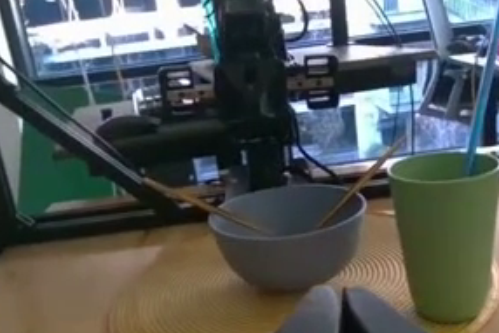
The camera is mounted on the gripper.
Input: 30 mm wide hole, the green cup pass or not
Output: Nope.
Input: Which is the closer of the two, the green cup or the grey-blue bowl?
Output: green cup
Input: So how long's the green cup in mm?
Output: 135
